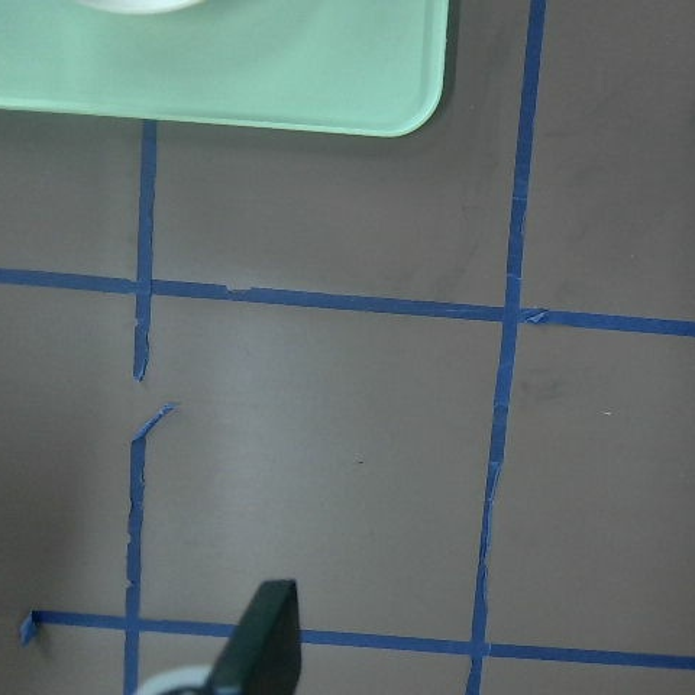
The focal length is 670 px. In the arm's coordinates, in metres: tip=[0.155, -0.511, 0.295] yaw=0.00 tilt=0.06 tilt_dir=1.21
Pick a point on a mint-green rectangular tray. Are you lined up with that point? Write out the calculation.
Mint-green rectangular tray: pixel (335, 65)
Where the gripper would land: (462, 413)
Gap right in the image: about -0.076 m
Gap up in the image: about 0.225 m
Image right, in the arm's axes = (cos(yaw), sin(yaw)) = (cos(0.00), sin(0.00)) = (1.000, 0.000)
Image up, in the arm's axes = (-sin(yaw), cos(yaw)) = (0.000, 1.000)
Move = gap right * image right + gap up * image up = -0.076 * (1.000, 0.000) + 0.225 * (0.000, 1.000) = (-0.076, 0.225) m
Target = tip + move = (0.155, -0.511) + (-0.076, 0.225) = (0.079, -0.286) m
Length of the move = sqrt((-0.076)^2 + 0.225^2) = 0.237 m
Lined up (within 0.02 m)? 0.237 >= 0.02, so no
